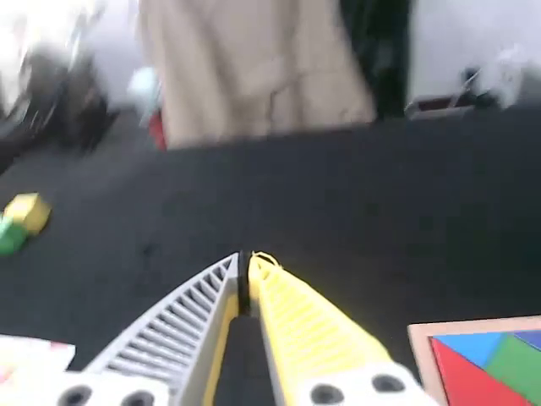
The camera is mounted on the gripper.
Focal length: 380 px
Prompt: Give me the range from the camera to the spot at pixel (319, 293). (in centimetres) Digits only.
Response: 34.6

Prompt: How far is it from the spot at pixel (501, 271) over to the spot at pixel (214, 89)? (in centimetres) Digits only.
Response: 46.6

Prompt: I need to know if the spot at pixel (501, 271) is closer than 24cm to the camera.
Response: No.

